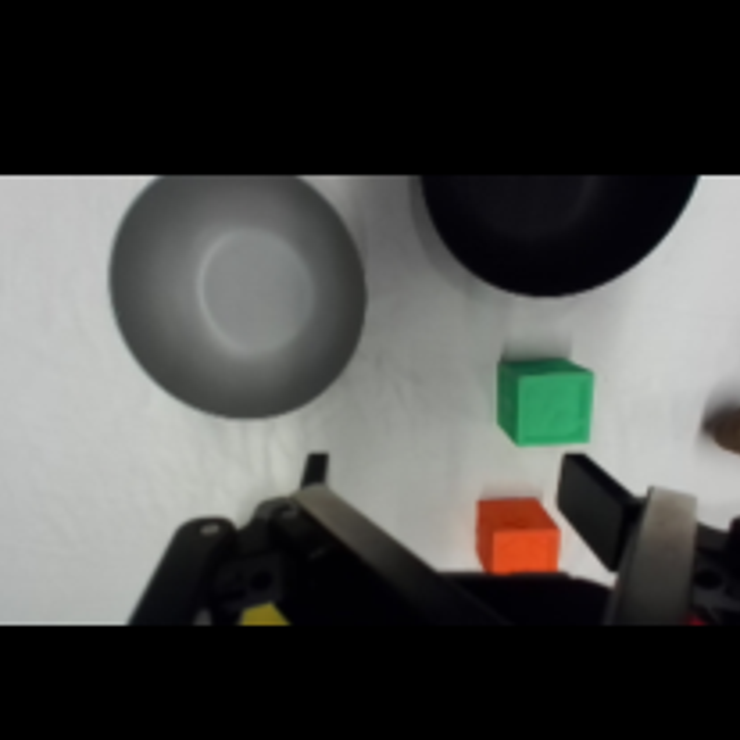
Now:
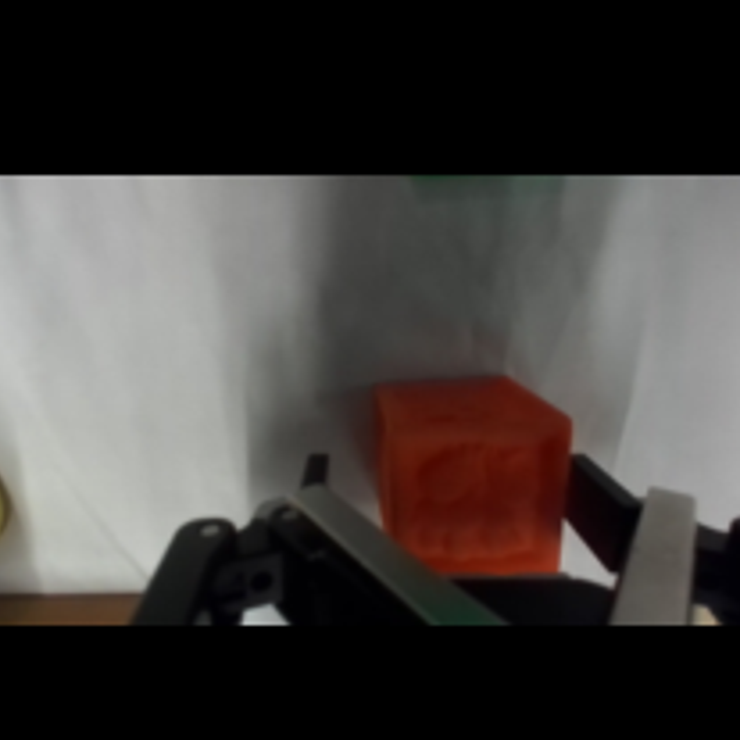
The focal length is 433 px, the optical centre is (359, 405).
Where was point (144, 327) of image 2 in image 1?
[381, 475]
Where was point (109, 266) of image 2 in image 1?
[371, 453]
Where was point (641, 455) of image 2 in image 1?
hidden
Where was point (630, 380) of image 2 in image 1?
hidden
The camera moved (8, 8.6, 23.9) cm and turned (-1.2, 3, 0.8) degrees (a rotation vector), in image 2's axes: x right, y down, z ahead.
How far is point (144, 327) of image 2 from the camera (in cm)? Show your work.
Match in image 1: (381, 475)
Lens distortion: small
Without the rotation = (381, 475) rotated by (1.2, -3, -0.8) degrees = (359, 465)
Shift in x = 359 - 144 = 215 px
Pixels from centre = 359 - 359 = 0 px
Depth = (focal length * move right - pixels from centre * move ahead) / shift = (433 * 8 - 0 * 23.9) / 215 = (3464 - 0) / 215 = 3464 / 215 = 16.1 cm
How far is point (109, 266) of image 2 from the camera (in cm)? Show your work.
Match in image 1: (371, 453)
Lens distortion: small
Without the rotation = (371, 453) rotated by (1.2, -3, -0.8) degrees = (349, 444)
Shift in x = 349 - 109 = 240 px
Pixels from centre = 349 - 359 = -10 px
Depth = (focal length * move right - pixels from centre * move ahead) / shift = (433 * 8 - (-10) * 23.9) / 240 = (3464 - (-239)) / 240 = 3703 / 240 = 15.4 cm
